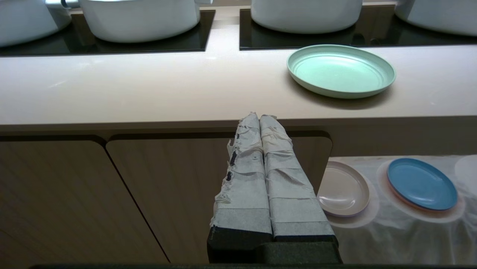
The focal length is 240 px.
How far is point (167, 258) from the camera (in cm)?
72.6
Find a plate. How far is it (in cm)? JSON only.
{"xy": [341, 70], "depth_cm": 49.9}
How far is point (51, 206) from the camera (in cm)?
53.6
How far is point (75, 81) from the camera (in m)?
0.498
